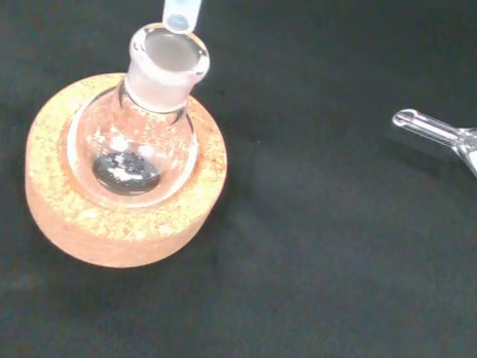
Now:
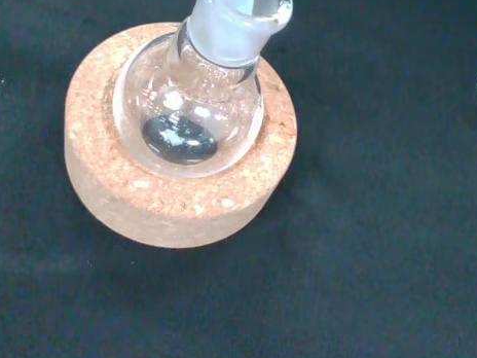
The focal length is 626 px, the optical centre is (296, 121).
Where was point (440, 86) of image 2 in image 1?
[360, 123]
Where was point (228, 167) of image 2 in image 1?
[166, 198]
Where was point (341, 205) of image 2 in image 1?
[268, 228]
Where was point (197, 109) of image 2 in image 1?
[140, 148]
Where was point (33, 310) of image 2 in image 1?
out of view
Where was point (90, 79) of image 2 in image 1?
[48, 124]
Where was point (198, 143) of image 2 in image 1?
[141, 177]
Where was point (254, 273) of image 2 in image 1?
[188, 288]
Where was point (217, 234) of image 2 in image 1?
[156, 255]
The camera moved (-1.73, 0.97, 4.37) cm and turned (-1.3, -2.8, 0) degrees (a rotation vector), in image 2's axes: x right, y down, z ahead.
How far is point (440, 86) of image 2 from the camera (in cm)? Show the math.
In image 1: (360, 123)
Lens distortion: small
Corrected for the turn = (360, 123) rotated by (1.3, 2.8, 0) degrees = (391, 109)
Parallax in x = 391 − 440 = -49 px
Pixels from centre = 391 − 296 = 95 px
Depth = (focal length × move right − pixels from centre × move ahead) / parallax = (626 × (-1.73) − 95 × 4.37) / (-49) = (-1082.98 − 415.15) / (-49) = -1498.13 / (-49) = 30.6 cm
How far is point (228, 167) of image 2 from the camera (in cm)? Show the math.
In image 1: (166, 198)
Lens distortion: small
Corrected for the turn = (166, 198) rotated by (1.3, 2.8, 0) degrees = (198, 183)
Parallax in x = 198 − 228 = -30 px
Pixels from centre = 198 − 296 = -98 px
Depth = (focal length × move right − pixels from centre × move ahead) / parallax = (626 × (-1.73) − (-98) × 4.37) / (-30) = (-1082.98 − (-428.26)) / (-30) = -654.72 / (-30) = 21.8 cm
